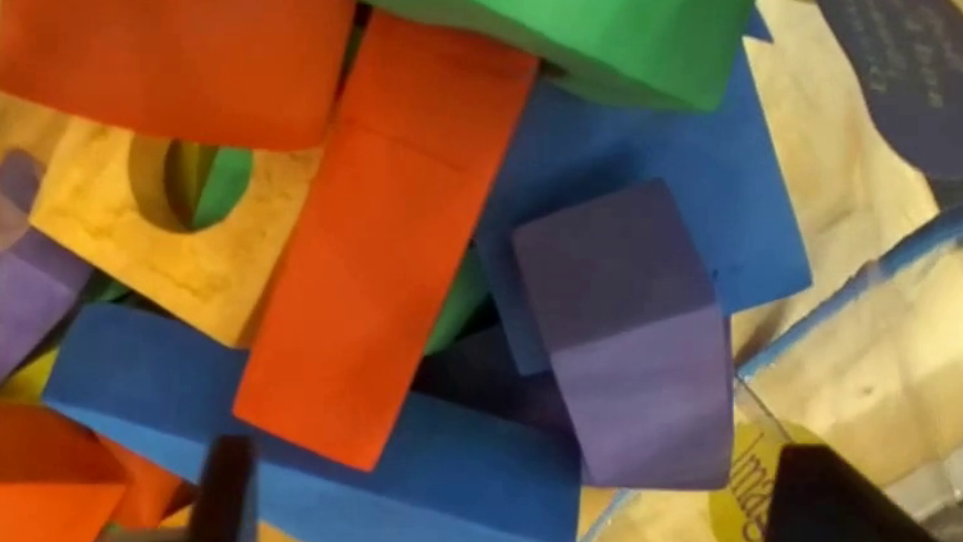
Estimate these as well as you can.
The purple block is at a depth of 203 mm.
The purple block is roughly 38 mm across.
